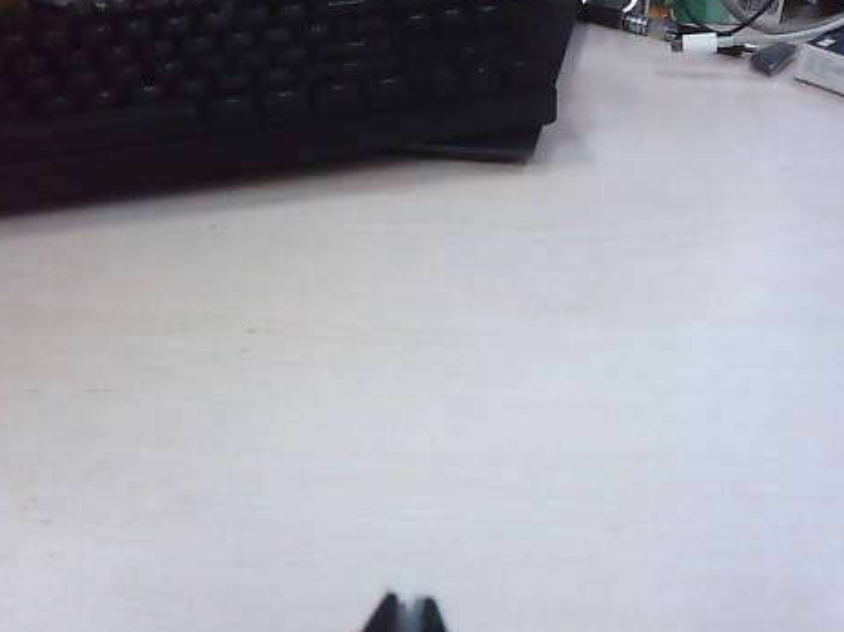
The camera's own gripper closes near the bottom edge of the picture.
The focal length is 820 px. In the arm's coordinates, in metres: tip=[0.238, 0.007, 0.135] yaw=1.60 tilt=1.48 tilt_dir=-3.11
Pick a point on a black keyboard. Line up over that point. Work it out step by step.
Black keyboard: at (204, 79)
Spot straight below the gripper: below the picture
Gap right in the picture ≈ -0.128 m
Gap up in the picture ≈ 0.316 m
Picture right, in the arm's axes = (cos(yaw), sin(yaw)) = (cos(1.60), sin(1.60)) = (-0.029, 1.000)
Picture up, in the arm's axes = (-sin(yaw), cos(yaw)) = (-1.000, -0.029)
Move = gap right · picture right + gap up · picture up = -0.128 · (-0.029, 1.000) + 0.316 · (-1.000, -0.029) = (-0.312, -0.137) m
Target = tip + move = (0.238, 0.007) + (-0.312, -0.137) = (-0.074, -0.130) m
Distance to move = √((-0.312)² + (-0.137)²) = 0.341 m
Lined up already (within 0.02 m)? 0.341 ≥ 0.02, so no
